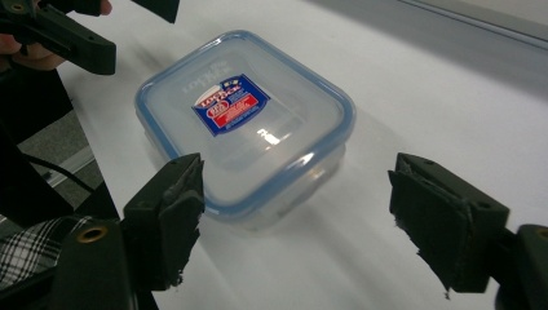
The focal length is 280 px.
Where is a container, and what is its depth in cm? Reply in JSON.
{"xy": [246, 123], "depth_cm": 14.7}
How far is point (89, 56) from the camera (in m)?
0.156
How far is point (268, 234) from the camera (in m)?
0.166
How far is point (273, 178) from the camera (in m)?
0.128
